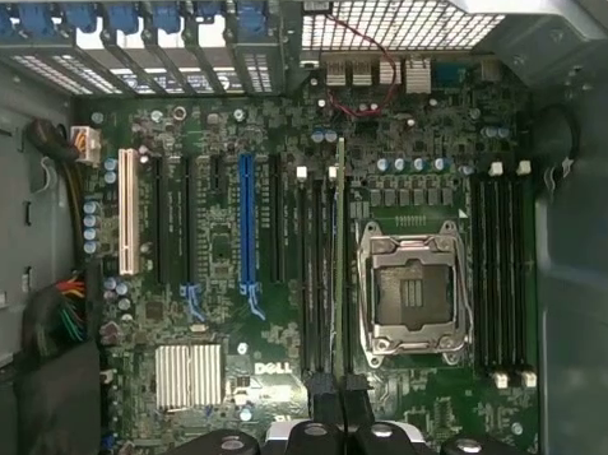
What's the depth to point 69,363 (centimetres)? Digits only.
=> 29.6
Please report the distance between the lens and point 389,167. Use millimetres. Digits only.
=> 359
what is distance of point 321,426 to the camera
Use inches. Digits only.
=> 4.1
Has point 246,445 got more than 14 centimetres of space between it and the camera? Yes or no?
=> No
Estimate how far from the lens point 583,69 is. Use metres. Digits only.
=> 0.272
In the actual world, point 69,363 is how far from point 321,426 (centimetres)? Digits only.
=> 24.0
